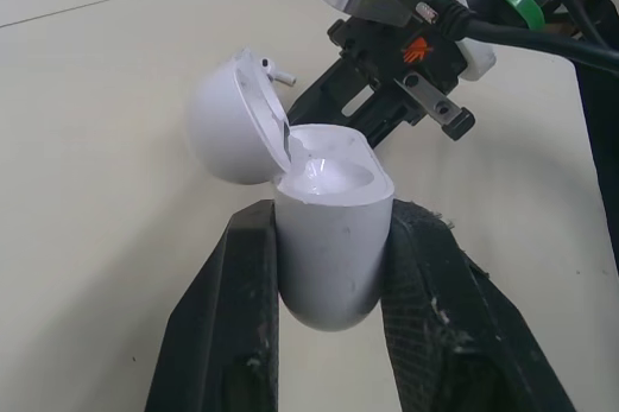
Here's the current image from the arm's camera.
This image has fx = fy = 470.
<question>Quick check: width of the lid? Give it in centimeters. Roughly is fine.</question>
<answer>2</answer>
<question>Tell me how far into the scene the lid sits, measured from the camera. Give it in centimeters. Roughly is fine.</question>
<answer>8</answer>
